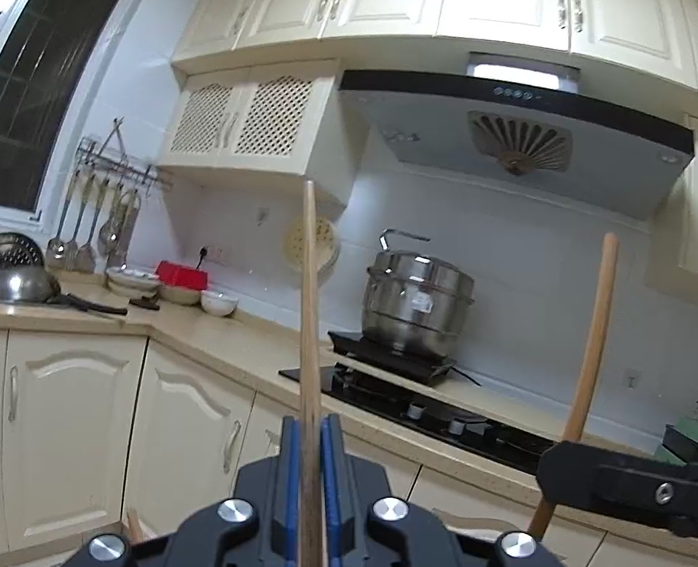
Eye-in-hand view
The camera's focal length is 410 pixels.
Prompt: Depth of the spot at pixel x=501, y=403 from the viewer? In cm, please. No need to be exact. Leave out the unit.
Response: 99

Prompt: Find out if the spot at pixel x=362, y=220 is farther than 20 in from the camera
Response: Yes

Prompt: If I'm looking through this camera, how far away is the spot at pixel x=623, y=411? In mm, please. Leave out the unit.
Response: 1047

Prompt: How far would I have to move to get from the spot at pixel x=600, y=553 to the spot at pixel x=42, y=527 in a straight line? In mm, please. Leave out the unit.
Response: 1397

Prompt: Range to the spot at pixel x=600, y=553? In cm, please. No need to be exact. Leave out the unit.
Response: 55

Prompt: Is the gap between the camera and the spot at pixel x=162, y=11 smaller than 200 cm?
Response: Yes

